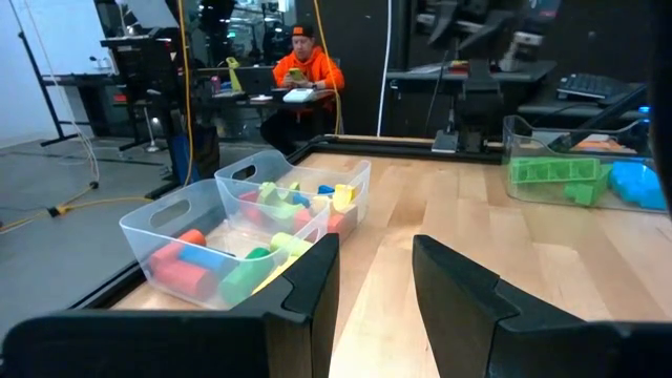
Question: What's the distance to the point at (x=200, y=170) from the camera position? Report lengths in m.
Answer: 2.826 m

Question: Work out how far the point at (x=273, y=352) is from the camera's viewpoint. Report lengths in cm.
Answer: 3.9 cm

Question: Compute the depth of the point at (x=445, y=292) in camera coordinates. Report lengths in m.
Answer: 0.080 m

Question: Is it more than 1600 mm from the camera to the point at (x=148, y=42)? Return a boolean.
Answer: true

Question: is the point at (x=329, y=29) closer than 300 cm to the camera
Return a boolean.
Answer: true

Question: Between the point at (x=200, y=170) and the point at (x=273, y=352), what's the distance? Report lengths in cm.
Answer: 302.2 cm

